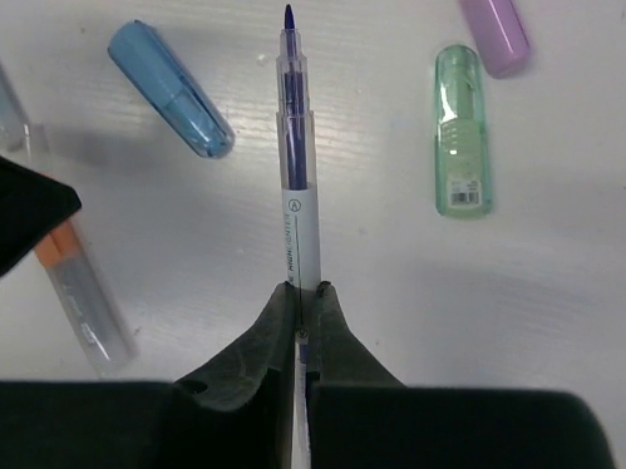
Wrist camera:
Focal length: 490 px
measured depth of the spot at pixel column 106, row 289 (inches) ... 11.9
the spot at pixel column 193, row 123 camera distance (inches) ... 10.5
the spot at pixel column 294, row 129 distance to camera (inches) ... 5.3
the spot at pixel column 47, row 193 or the spot at pixel column 85, row 225 in front ... spot at pixel column 47, row 193
distance the spot at pixel column 430, row 319 to the spot at pixel column 134, row 216 (inches) ... 7.1
